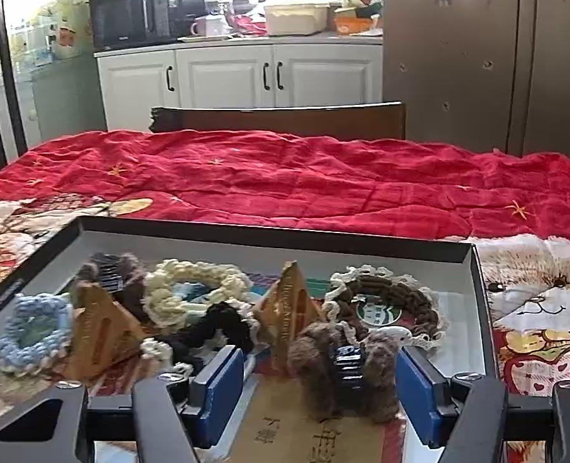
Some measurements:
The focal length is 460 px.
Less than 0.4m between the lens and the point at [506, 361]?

Yep.

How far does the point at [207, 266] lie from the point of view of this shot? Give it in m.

0.316m.

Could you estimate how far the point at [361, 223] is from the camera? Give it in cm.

40.0cm.

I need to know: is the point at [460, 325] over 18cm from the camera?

Yep.

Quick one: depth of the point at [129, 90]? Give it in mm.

2002mm.

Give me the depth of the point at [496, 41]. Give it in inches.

45.1in.

